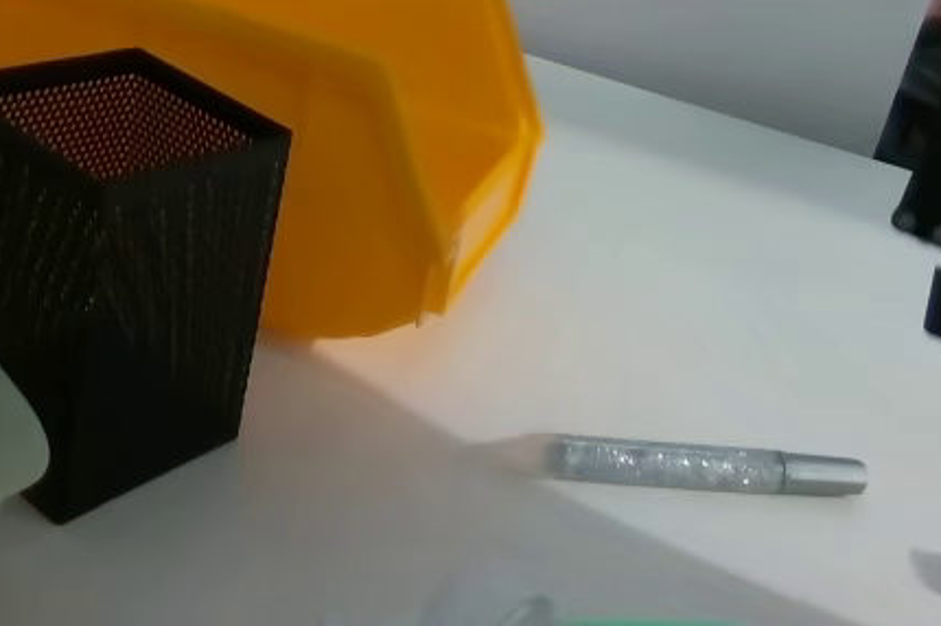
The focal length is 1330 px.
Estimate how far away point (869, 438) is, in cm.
50.5
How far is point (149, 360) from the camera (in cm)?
37.5
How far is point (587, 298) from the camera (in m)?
0.566
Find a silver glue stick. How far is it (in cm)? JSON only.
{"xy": [710, 469], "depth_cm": 44.8}
